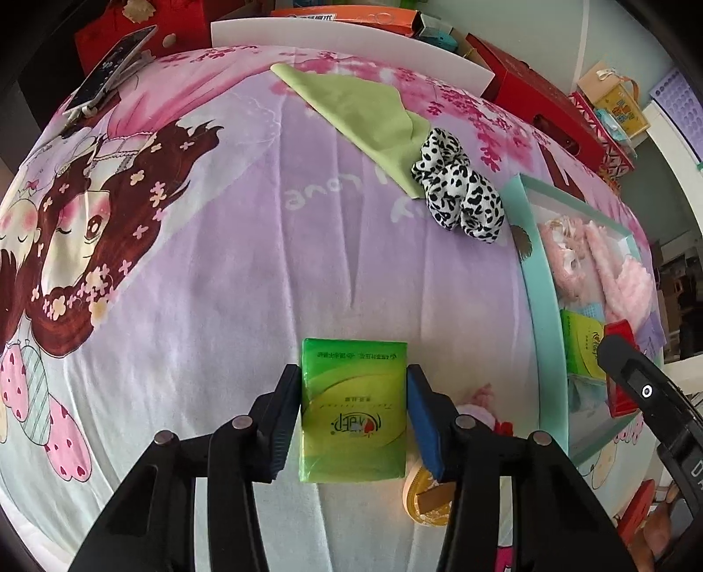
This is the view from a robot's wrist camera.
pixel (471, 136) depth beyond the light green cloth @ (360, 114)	3.0cm
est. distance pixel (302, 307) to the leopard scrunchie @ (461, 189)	10.9cm
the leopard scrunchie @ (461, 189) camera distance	13.4cm
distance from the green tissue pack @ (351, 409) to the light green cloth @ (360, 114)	21.6cm
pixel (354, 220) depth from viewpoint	15.6cm
